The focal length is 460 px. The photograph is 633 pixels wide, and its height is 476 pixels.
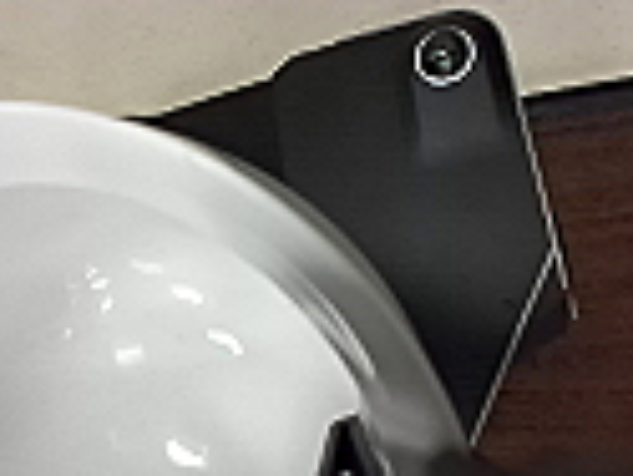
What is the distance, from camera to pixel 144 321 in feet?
0.550

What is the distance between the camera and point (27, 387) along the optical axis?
16.5cm

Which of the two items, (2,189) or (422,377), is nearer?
(422,377)

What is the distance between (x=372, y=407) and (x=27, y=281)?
12.7 cm

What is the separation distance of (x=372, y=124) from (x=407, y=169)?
0.057 metres

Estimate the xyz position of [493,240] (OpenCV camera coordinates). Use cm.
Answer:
(14.5, 0.2, 37.5)

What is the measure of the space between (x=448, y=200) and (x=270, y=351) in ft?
0.904

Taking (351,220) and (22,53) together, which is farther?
(22,53)

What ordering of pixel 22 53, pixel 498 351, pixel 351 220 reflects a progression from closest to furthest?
1. pixel 498 351
2. pixel 351 220
3. pixel 22 53

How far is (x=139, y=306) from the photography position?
0.167 metres

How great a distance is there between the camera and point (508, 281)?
36.3 centimetres

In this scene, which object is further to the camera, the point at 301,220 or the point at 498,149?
the point at 498,149

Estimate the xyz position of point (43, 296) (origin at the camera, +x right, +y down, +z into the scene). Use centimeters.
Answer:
(-9.8, 2.1, 16.5)

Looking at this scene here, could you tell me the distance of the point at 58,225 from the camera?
0.506 ft

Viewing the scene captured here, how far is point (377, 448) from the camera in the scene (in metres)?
0.122

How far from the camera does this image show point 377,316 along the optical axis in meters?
0.122

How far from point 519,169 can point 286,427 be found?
30.9cm

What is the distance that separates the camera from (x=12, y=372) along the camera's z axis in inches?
6.48

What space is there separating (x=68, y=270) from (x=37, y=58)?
3.157ft

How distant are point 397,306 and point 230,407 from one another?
8.0cm

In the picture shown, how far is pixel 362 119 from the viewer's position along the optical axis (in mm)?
433

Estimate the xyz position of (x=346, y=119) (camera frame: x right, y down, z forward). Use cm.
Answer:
(2.9, -11.4, 43.9)

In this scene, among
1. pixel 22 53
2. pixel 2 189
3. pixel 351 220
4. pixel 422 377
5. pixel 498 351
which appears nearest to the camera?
pixel 422 377
